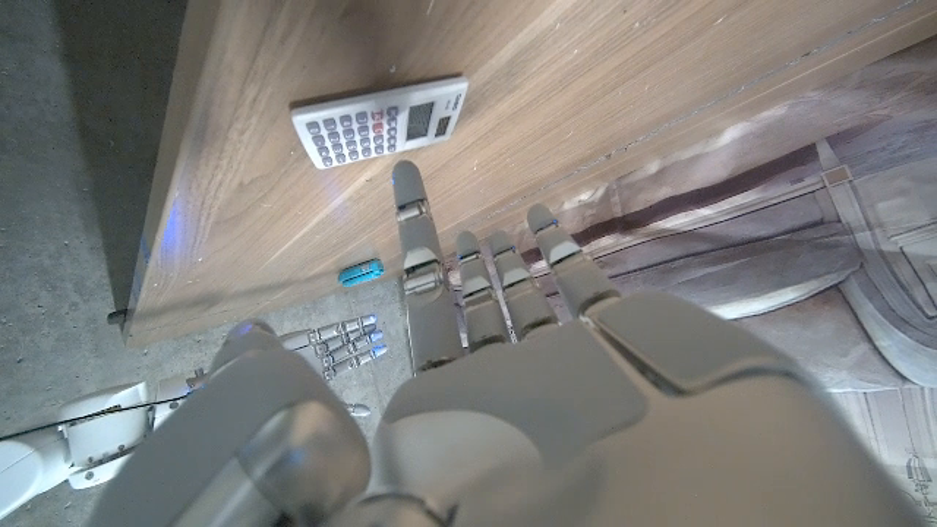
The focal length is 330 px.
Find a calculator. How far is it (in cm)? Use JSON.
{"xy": [356, 129], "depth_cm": 16.9}
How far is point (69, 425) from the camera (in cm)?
33.1
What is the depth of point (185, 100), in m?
0.134
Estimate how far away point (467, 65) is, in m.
0.161
